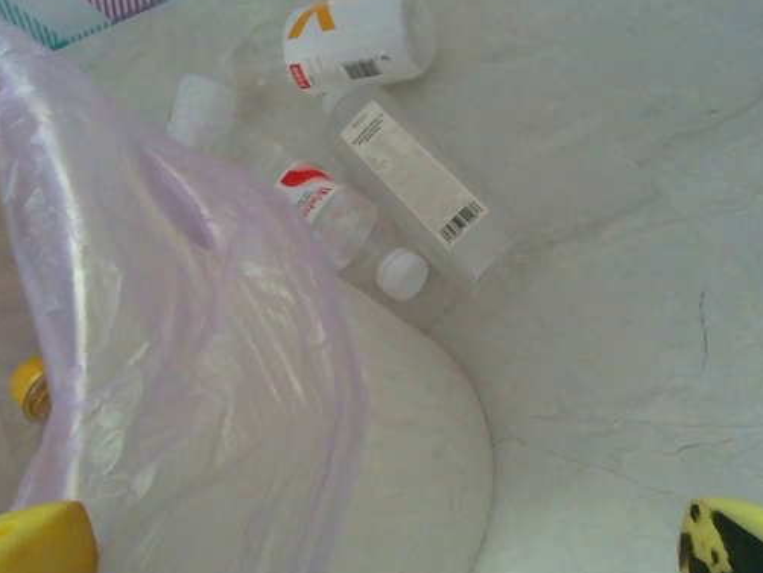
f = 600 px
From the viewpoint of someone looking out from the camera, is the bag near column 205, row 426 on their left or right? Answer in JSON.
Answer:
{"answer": "left"}
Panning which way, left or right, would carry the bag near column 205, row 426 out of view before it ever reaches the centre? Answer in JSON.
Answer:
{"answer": "right"}
